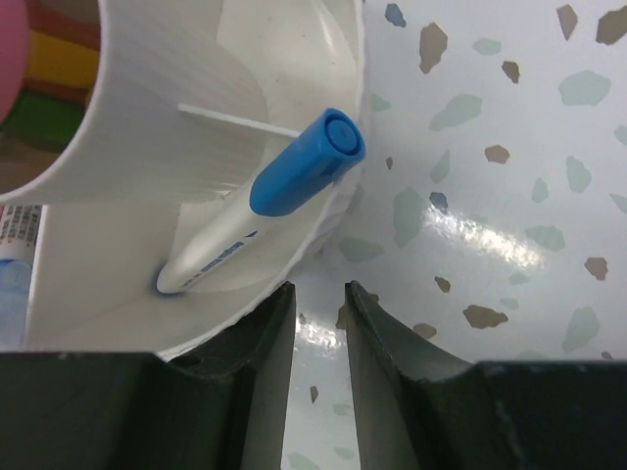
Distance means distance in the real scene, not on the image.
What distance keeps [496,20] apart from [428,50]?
0.098 feet

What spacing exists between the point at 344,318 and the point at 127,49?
5.65 inches

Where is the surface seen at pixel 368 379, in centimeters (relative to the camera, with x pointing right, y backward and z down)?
(1.0, -8.1, 2.9)

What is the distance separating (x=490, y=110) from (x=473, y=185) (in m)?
0.03

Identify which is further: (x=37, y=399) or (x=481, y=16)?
(x=481, y=16)

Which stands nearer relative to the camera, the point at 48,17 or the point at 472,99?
the point at 48,17

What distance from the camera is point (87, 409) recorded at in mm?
31

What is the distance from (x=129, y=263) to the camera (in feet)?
0.50

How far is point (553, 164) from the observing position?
16.5cm

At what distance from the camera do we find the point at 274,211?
112 mm

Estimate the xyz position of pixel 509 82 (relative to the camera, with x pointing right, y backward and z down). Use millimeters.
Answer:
(81, -164, -68)

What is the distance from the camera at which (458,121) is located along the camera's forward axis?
0.556 ft

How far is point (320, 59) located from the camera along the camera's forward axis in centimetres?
15.5

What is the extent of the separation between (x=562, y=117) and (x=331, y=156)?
0.13 meters

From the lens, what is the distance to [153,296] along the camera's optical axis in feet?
0.53

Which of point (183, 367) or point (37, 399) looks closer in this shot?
point (37, 399)

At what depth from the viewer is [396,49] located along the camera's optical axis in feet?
0.56

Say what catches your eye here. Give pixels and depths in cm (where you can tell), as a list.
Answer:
- blue-capped pen (294, 176): 9.6 cm
- bowl (108, 284)
